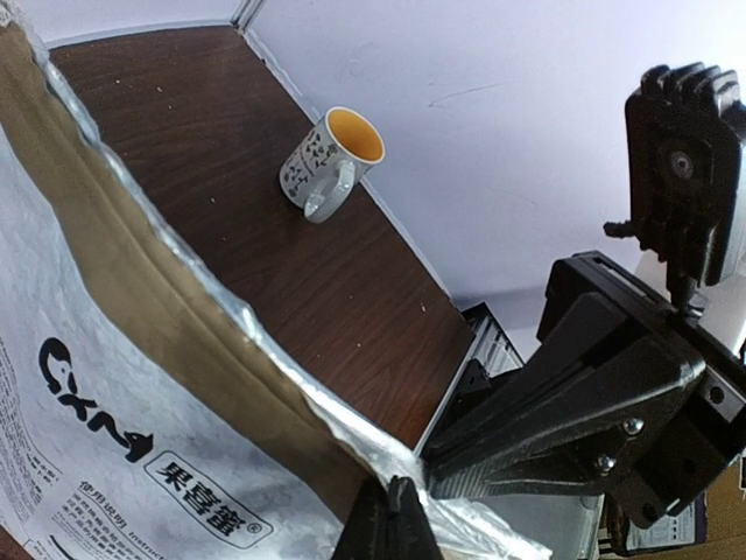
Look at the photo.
1. Tell me how much farther the gripper must advance to line up with the white mug. Give it in mm. No need to be exact. Digits only.
395
2. up/down in my cam frame to face the white mug
up
3. Which way to the white mug from the tool tip, left or right?
left
